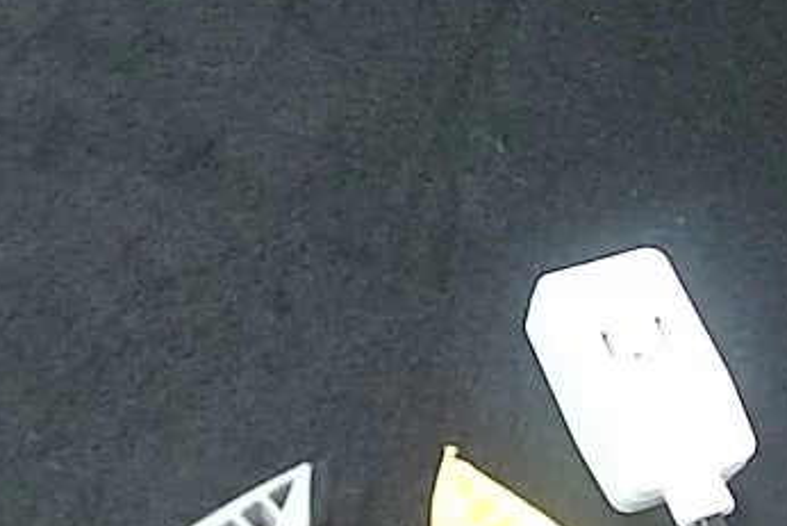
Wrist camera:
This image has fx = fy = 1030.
[request] How much does the corded socket near (635, 370) measure along its longest side?
A) 5.5 cm
B) 11.0 cm
C) 44.1 cm
D) 22.1 cm
[reply] A) 5.5 cm
[request] Work out how far the corded socket near (635, 370) is from the camera's viewpoint.
A) 20.4 cm
B) 34.5 cm
C) 99.0 cm
D) 58.4 cm
[reply] A) 20.4 cm
[request] What's the distance between the black cloth near (139, 142) and the corded socket near (635, 370)?
A) 13.0 cm
B) 26.2 cm
[reply] A) 13.0 cm
[request] Does the corded socket near (635, 370) have a width larger than 1 cm?
A) Yes
B) No
[reply] A) Yes
[request] Estimate depth: the black cloth near (139, 142).
A) 76.5 cm
B) 52.9 cm
C) 36.5 cm
D) 25.2 cm
[reply] D) 25.2 cm
